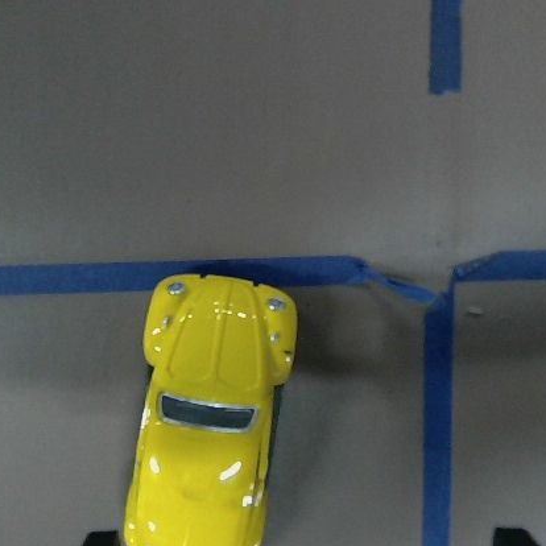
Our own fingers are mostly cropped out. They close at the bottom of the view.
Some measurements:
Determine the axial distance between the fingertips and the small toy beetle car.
2.5 centimeters.
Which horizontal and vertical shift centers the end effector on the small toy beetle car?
2.8 centimeters left, 1.8 centimeters up.
